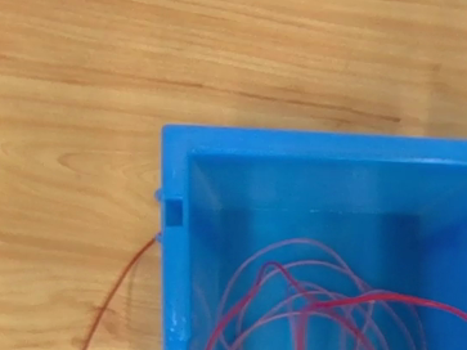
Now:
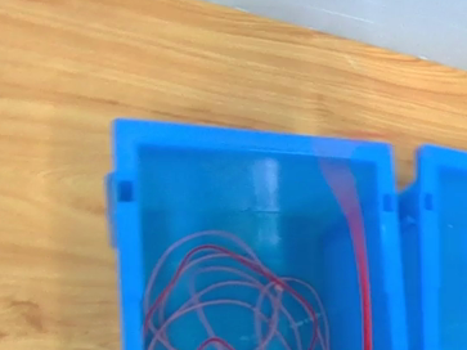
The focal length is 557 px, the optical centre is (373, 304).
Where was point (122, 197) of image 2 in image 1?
[171, 220]
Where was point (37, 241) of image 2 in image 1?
[117, 242]
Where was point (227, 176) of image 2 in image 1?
[306, 180]
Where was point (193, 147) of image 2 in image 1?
[255, 155]
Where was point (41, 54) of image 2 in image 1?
[125, 34]
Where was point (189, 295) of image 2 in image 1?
[271, 304]
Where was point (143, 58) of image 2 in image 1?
[232, 31]
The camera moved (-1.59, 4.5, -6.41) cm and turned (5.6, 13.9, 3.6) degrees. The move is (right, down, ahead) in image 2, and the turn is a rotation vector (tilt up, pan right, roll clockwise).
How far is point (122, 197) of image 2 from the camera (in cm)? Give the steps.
Same point in image 1: (171, 220)
Lens distortion: small
With the camera's turn undone = (171, 220) rotated by (-5.6, -13.9, -3.6) degrees = (-1, 287)
Parallax in x = -1 - 122 = -123 px
Pixels from centre = -1 - 373 = -374 px
Depth = (focal length * move right - pixels from centre * move ahead) / parallax = (557 * (-1.59) - (-374) * (-6.41)) / (-123) = (-885.63 - 2397.34) / (-123) = -3282.97 / (-123) = 26.7 cm
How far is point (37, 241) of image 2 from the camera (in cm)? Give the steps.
Same point in image 1: (117, 242)
Lens distortion: small
With the camera's turn undone = (117, 242) rotated by (-5.6, -13.9, -3.6) degrees = (-72, 315)
Parallax in x = -72 - 37 = -109 px
Pixels from centre = -72 - 373 = -445 px
Depth = (focal length * move right - pixels from centre * move ahead) / parallax = (557 * (-1.59) - (-445) * (-6.41)) / (-109) = (-885.63 - 2852.45) / (-109) = -3738.08 / (-109) = 34.3 cm
